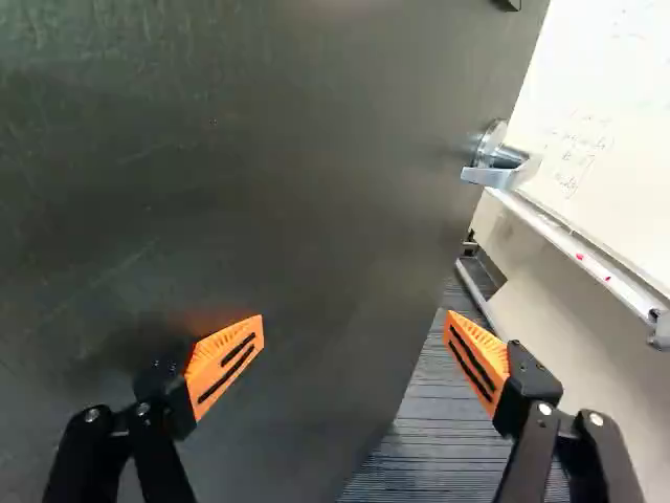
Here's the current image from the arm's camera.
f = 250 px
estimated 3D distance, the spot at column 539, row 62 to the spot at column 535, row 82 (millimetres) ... 79
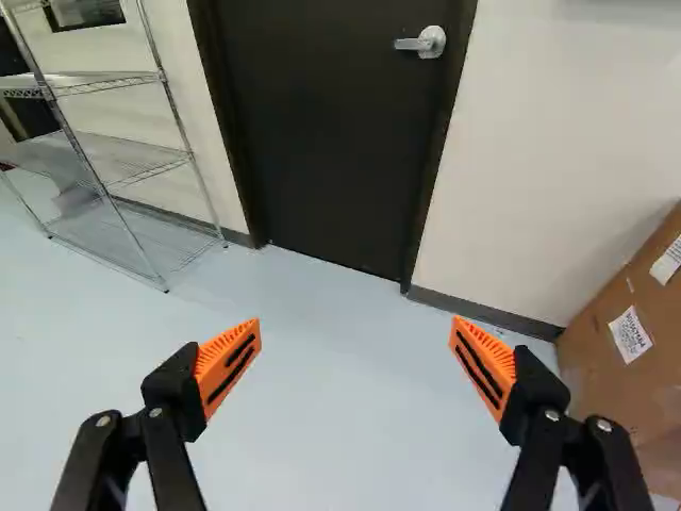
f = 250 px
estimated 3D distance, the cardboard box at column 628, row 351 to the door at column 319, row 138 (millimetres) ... 1249
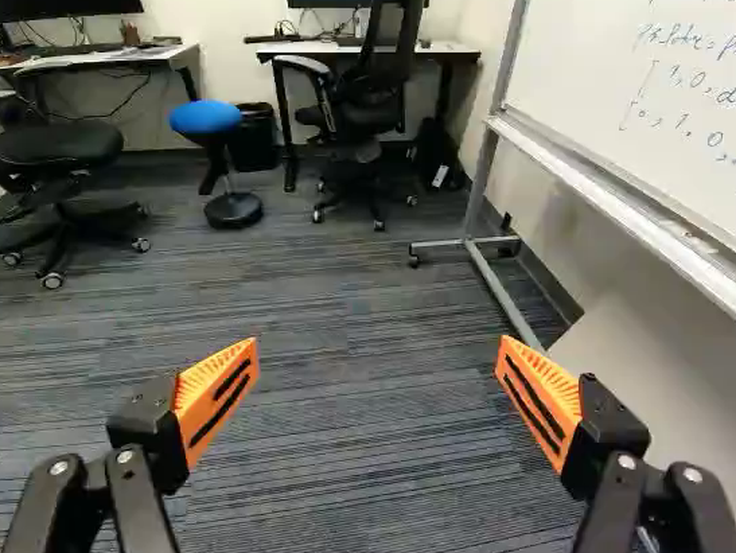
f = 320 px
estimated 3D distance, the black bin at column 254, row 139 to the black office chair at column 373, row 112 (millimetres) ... 1093
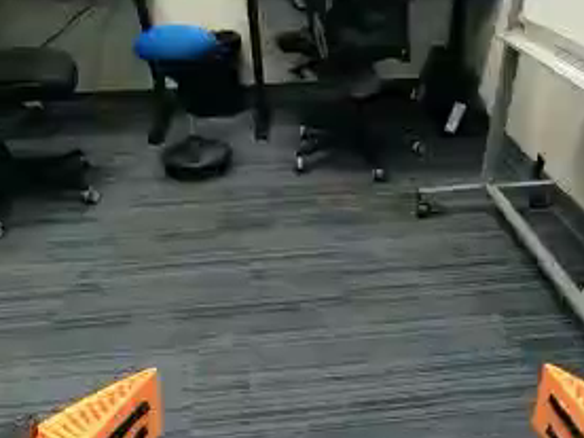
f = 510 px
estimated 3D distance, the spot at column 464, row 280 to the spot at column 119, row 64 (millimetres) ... 2382
